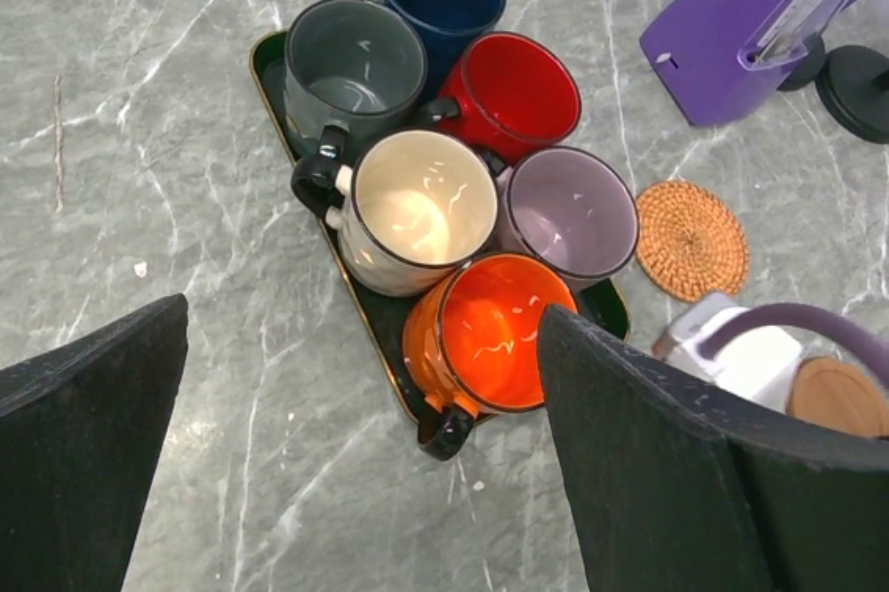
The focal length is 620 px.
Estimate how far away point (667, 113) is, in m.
0.546
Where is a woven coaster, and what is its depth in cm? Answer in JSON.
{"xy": [692, 252], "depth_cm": 48.9}
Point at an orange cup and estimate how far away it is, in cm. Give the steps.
Position in the image: (469, 340)
Opposite edges: (417, 384), (571, 296)
Apparent span = √((571 - 417)² + (384 - 296)²) = 177 px
Physical span ≈ 10.8 cm
Distance = focal length × physical span / apparent span = 620 × 10.8 / 177 = 37.8 cm
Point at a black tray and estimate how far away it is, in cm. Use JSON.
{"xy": [601, 304], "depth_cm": 44.8}
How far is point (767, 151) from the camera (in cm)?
55.7
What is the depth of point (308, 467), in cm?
37.3
